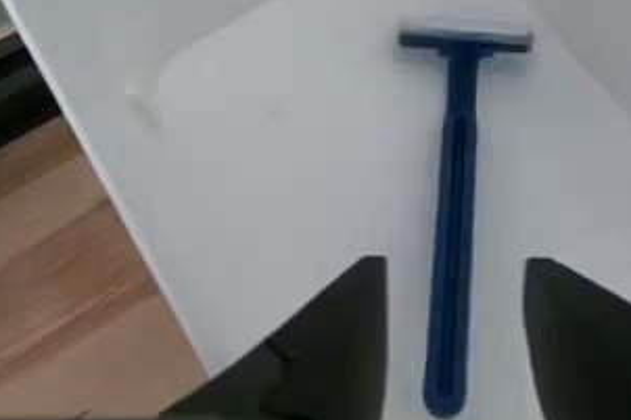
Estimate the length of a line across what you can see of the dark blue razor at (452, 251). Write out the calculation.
Actual size ≈ 11.1 cm
Edge pixels: (444, 419), (465, 28)
Size in the image = sqrt((465 - 444)^2 + (419 - 28)^2) = 392 px
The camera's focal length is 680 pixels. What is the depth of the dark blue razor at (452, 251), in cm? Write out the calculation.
Distance from the camera = focal length * actual size / size in the image = 680 * 11.1 / 392 = 19.3 cm
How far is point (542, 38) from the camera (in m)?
0.216
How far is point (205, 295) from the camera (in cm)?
18.4
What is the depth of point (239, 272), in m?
0.187
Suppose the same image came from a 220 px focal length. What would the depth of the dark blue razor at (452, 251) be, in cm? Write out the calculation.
Distance from the camera = focal length * actual size / size in the image = 220 * 11.1 / 392 = 6.2 cm
